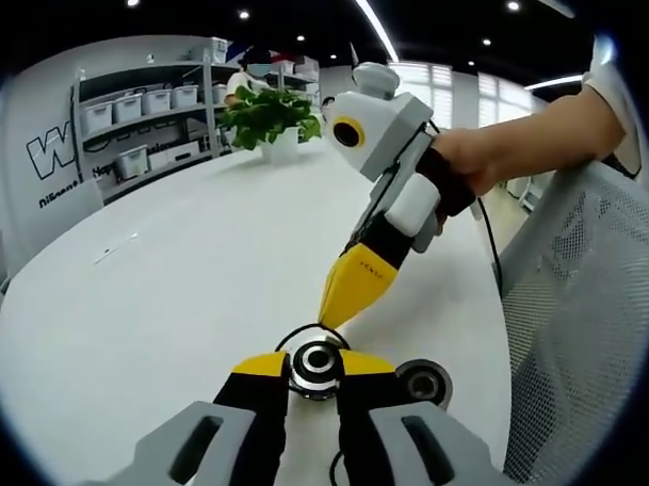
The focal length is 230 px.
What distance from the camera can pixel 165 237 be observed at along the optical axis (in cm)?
31.4

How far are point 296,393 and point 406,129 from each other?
0.190 metres

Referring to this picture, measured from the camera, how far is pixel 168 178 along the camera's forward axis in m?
0.801

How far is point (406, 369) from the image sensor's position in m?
0.116

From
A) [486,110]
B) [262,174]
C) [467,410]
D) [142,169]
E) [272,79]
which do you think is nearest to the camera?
[467,410]

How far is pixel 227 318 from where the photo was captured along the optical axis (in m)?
0.177

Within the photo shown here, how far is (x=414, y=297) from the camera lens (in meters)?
0.193

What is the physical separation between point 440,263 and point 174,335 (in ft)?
0.935

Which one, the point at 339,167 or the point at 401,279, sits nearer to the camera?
the point at 401,279

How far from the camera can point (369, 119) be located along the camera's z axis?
0.141m

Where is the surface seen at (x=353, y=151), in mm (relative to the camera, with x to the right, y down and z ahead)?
(23, -74, 172)

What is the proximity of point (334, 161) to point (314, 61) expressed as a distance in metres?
4.792

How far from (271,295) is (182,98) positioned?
240.6 cm

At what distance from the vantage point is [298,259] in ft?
0.825

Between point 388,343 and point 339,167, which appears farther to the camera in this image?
point 339,167

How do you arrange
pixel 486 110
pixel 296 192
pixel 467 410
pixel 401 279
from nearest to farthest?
pixel 467 410 < pixel 401 279 < pixel 296 192 < pixel 486 110

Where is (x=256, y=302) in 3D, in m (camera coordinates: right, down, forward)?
(-0.062, 0.054, 0.195)

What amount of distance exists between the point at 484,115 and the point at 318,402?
250.97 inches

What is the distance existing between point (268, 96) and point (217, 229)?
0.573 meters

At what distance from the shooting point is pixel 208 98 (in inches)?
70.64

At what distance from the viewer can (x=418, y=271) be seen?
0.226 m

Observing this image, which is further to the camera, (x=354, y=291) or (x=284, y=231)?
(x=284, y=231)

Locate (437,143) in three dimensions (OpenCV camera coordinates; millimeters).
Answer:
(82, -73, 137)
